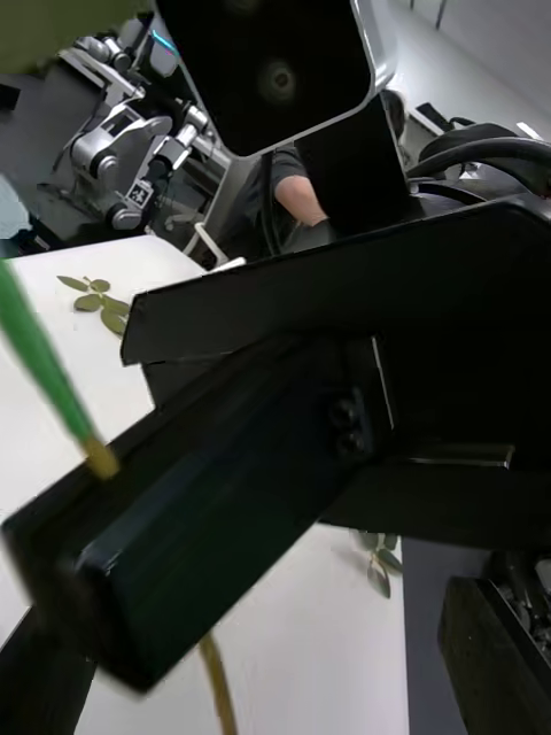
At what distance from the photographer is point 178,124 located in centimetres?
202.2

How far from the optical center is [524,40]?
14.133ft

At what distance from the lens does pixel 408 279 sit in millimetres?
78

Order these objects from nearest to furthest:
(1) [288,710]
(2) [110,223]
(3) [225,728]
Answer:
1. (3) [225,728]
2. (1) [288,710]
3. (2) [110,223]

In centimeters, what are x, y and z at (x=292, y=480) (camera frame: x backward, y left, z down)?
(-8.0, -0.3, 2.0)

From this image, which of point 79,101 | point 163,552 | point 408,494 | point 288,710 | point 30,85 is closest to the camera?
point 163,552

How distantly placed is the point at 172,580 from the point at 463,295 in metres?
0.062

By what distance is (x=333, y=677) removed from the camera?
438 millimetres

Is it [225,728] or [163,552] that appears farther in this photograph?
[225,728]

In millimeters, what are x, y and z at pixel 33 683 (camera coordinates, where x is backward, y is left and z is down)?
(-81, 43, 57)

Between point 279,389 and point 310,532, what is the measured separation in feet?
1.795

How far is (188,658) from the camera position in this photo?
37.1 centimetres

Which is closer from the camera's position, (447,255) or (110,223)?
(447,255)

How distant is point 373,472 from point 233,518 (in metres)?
0.036

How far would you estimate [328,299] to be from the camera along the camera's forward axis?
0.086m

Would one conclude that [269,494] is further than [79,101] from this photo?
No

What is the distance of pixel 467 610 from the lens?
9.7cm

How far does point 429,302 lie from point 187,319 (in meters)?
0.055

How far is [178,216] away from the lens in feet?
11.560

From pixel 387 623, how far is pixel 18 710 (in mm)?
556

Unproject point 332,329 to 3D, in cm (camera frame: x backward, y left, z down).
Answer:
(-8.8, -1.2, -0.8)

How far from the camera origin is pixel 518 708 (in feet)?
0.249

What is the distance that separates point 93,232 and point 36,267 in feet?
5.616
